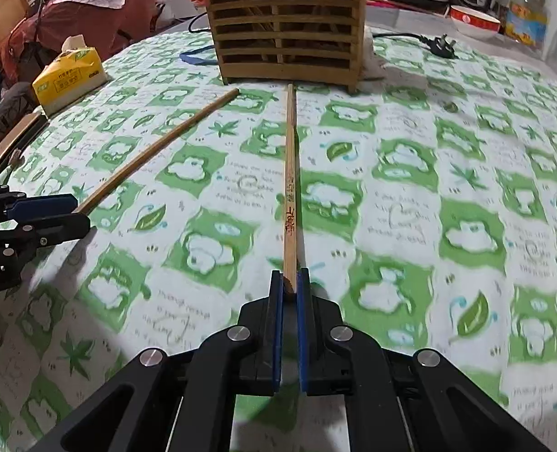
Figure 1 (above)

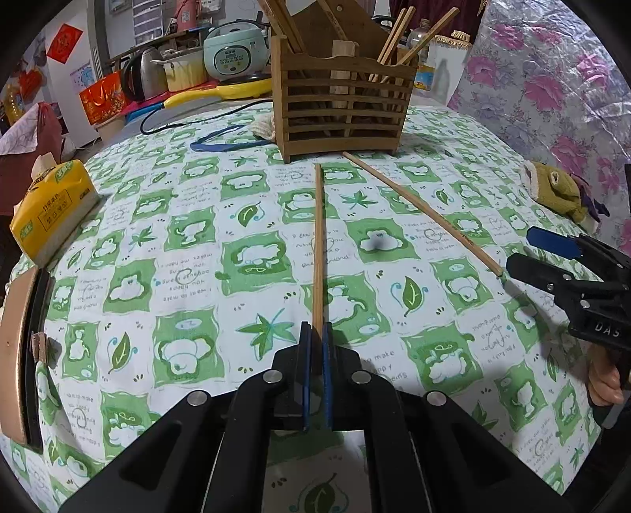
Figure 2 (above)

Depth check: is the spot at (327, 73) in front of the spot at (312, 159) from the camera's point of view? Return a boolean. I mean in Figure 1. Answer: false
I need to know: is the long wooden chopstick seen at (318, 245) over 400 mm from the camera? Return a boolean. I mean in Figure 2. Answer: false
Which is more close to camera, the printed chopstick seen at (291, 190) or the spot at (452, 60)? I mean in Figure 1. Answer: The printed chopstick seen at (291, 190) is the nearer one.
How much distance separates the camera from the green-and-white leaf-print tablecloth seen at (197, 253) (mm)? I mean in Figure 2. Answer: The camera is 157 mm from the green-and-white leaf-print tablecloth seen at (197, 253).
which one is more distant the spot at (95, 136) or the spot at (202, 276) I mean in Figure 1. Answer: The spot at (95, 136) is more distant.
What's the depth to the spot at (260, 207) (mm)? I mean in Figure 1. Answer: Roughly 162 mm from the viewpoint.
